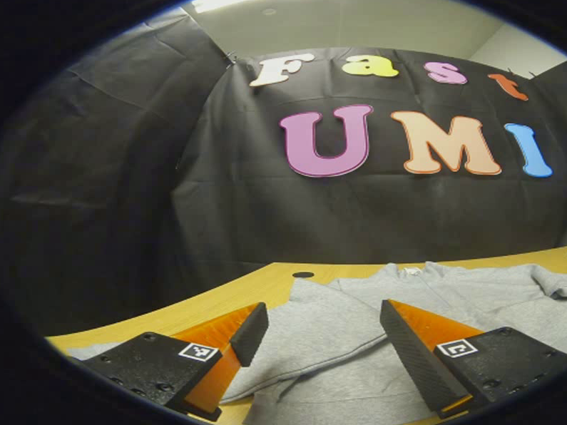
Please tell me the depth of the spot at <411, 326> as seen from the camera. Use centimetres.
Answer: 8 cm
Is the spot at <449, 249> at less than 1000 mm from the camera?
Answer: Yes
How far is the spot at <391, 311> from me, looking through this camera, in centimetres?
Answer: 11 cm
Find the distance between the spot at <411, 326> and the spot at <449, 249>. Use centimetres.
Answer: 62 cm
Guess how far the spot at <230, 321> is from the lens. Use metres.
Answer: 0.10 m
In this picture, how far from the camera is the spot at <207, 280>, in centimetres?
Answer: 76 cm
